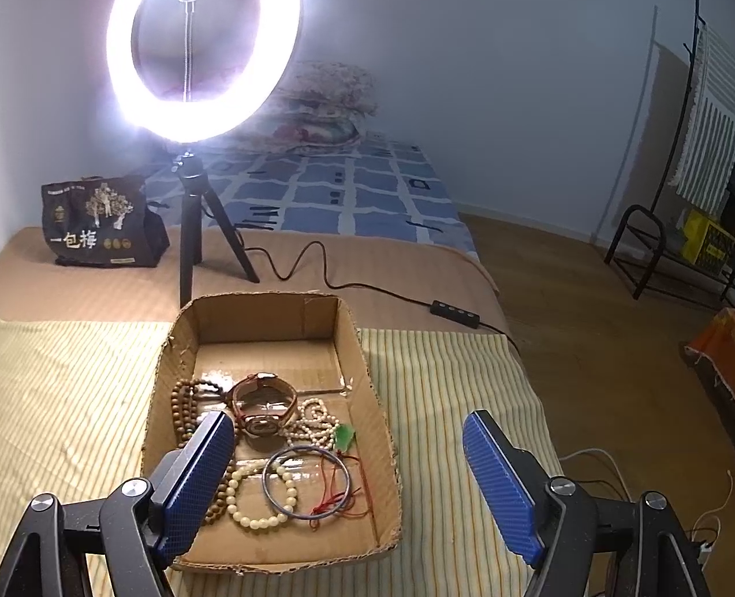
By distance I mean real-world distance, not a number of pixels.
Query: Compute the norm of the vector from the spot at pixel (513, 179) to the spot at pixel (415, 92). Answer in a sentence.
Result: The distance from the spot at pixel (513, 179) to the spot at pixel (415, 92) is 64.0 cm.
Query: How far away does the spot at pixel (302, 583) sit from the point where this was shot? Answer in a sentence.
Result: The picture puts the spot at pixel (302, 583) at a depth of 19.0 cm.
Query: Estimate how far from the lens the spot at pixel (499, 412) is. Answer in a sentence.
Result: Looking through the camera, the spot at pixel (499, 412) is about 33.6 cm away.
Query: How far does the spot at pixel (415, 92) lie from the point of view of this shot? Answer in a sentence.
Result: Measured from the camera, the spot at pixel (415, 92) is 137.6 cm away.
Query: Has the spot at pixel (421, 406) got more than 10 cm of space between it and the camera?
Result: Yes.
